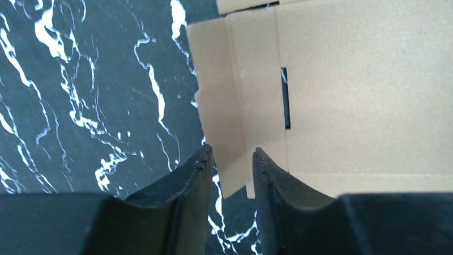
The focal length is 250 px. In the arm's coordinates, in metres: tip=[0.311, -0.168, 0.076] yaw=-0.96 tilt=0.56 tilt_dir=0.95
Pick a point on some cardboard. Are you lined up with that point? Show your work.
Cardboard: at (375, 48)
Spot straight below the gripper: (245, 122)
Error right in the image ≈ 0.086 m
Error up in the image ≈ 0.058 m
Image right, in the arm's axes = (cos(yaw), sin(yaw)) = (cos(-0.96), sin(-0.96)) = (0.574, -0.819)
Image up, in the arm's axes = (-sin(yaw), cos(yaw)) = (0.819, 0.574)
Move = error right × image right + error up × image up = 0.086 × (0.574, -0.819) + 0.058 × (0.819, 0.574) = (0.097, -0.037) m
Goal = tip + move = (0.311, -0.168) + (0.097, -0.037) = (0.408, -0.205) m
Length of the move = √(0.097² + (-0.037)²) = 0.104 m
Lined up (within 0.02 m)? 0.104 ≥ 0.02, so no
